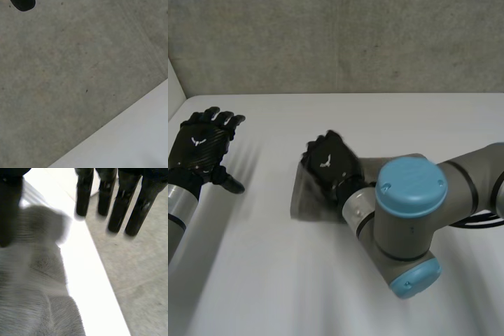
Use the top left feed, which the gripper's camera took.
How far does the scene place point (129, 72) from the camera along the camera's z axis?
66.1 cm

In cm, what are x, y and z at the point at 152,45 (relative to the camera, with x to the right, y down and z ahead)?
(18.8, -10.6, 66.5)

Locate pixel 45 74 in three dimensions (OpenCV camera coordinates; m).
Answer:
(-0.093, -0.025, 0.640)

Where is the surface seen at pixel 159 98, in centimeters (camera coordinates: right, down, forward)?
(17.4, 3.3, 55.6)

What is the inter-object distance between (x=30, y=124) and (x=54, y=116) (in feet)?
0.202

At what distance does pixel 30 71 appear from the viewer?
2.089ft

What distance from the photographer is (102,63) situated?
65.3 cm

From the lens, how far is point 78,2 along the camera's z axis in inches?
25.29

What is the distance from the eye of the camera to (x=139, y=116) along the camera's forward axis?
0.538 m

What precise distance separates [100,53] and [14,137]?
0.962 ft

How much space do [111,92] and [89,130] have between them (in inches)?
4.43

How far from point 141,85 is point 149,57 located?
80mm

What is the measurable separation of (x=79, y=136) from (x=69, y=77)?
15.3 centimetres

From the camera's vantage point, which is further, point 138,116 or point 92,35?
point 92,35

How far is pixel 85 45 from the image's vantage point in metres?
0.647

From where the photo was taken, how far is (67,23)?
64.1 centimetres

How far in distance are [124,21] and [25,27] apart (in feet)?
0.824

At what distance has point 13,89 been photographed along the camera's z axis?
2.081 ft

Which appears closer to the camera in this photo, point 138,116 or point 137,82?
point 138,116

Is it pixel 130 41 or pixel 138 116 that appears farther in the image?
pixel 130 41

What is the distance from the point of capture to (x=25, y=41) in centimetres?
63.3
